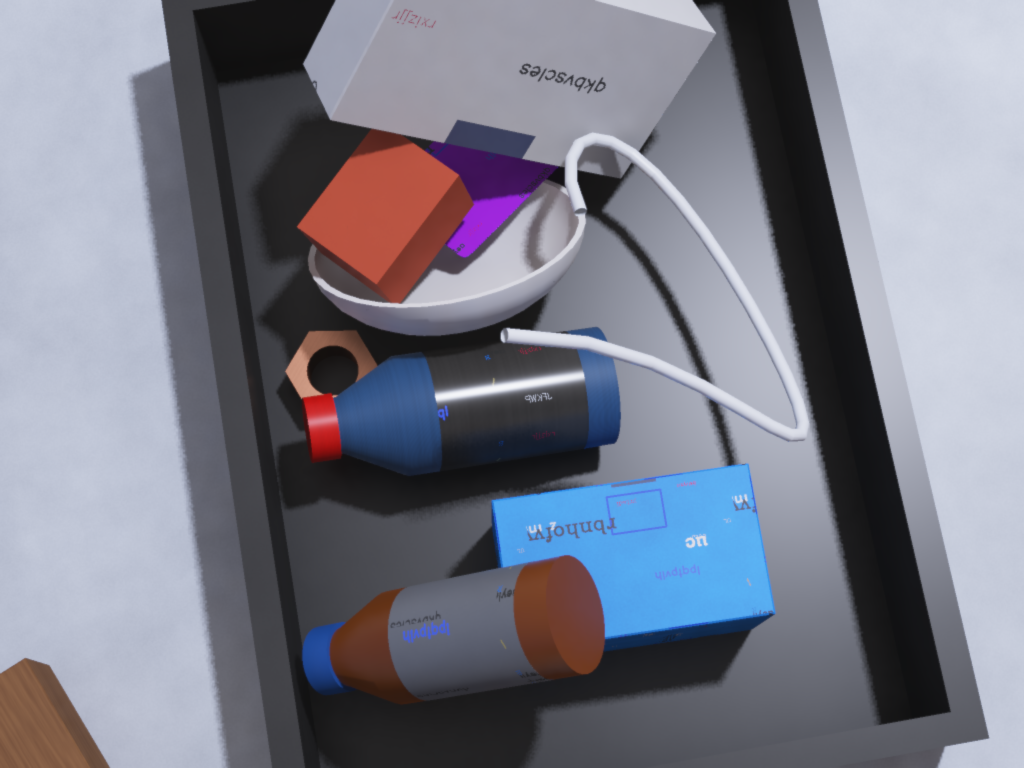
<question>Depth reading at the box at 652,551?
A) 777 millimetres B) 366 millimetres</question>
<answer>A</answer>
<question>I'm trying to figure out if the bottle at 464,635 or the point at 127,40 is closer to the camera. Which?
A) the point at 127,40 B) the bottle at 464,635</question>
<answer>B</answer>
<question>How long would a straight line from the box at 652,551 to the point at 200,99 be?
A) 290 millimetres B) 189 millimetres C) 446 millimetres D) 687 millimetres</question>
<answer>A</answer>
<question>What's the distance from my viewpoint to the block at 387,213?
A) 1342 millimetres B) 2269 millimetres C) 793 millimetres</question>
<answer>C</answer>
<question>How far is the point at 479,734 from where the picture was taken?
A) 1574 millimetres B) 831 millimetres</question>
<answer>B</answer>
<question>Depth to the point at 569,739, please.
A) 1730 millimetres B) 831 millimetres</question>
<answer>B</answer>
